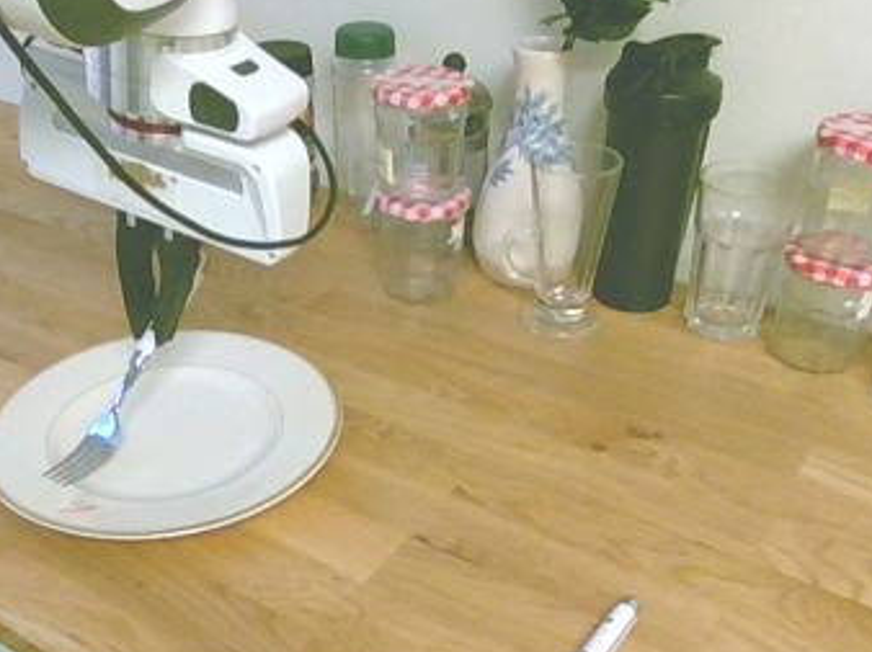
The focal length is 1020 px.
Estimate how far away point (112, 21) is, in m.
0.48
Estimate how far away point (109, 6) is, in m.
0.47
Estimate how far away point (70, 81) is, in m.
0.62
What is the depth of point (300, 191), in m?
0.61
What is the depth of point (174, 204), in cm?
63.1
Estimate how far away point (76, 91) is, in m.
0.62
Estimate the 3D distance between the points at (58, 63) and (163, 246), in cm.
12.4
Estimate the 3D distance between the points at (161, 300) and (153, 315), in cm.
1.6
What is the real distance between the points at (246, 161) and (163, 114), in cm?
5.2
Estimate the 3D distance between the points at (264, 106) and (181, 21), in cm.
6.1
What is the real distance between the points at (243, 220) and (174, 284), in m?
0.09
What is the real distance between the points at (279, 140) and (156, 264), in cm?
13.2
